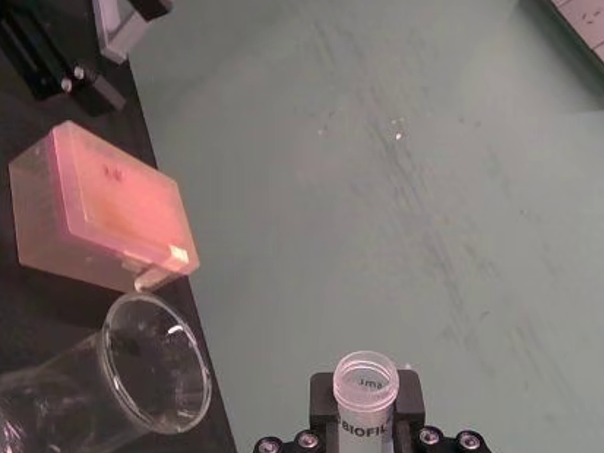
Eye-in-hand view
The direct distance between the surface at column 480, row 238 and the test tube at pixel column 363, row 408 works out to 0.660 m.
Along the camera's viewing axis, the surface at column 350, row 123 is 0.896 m out.
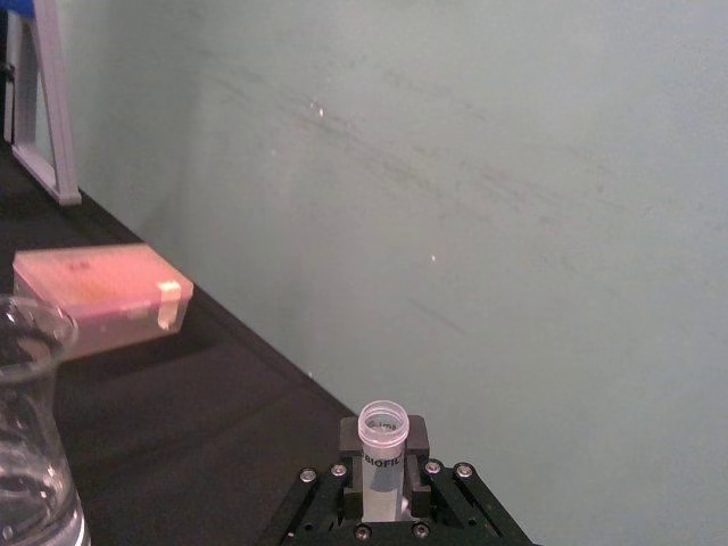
The direct distance between the surface at column 440, row 74 and the test tube at pixel column 382, row 428 works out to 0.657 m.
Along the camera's viewing axis, the surface at column 17, row 22 is 0.504 m out.
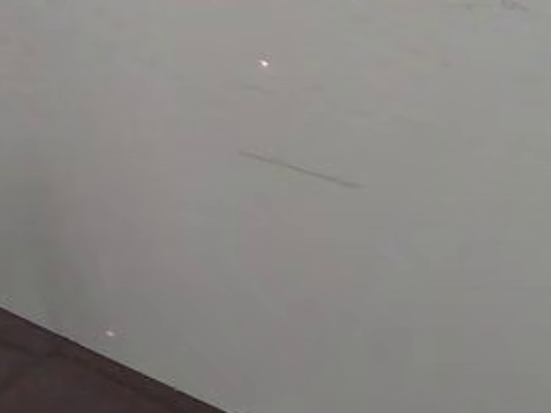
The direct distance between the surface at column 41, row 219 and the surface at column 110, row 193 works out to 0.107 m.
Along the camera's viewing axis, the surface at column 41, row 219 is 0.869 m out.
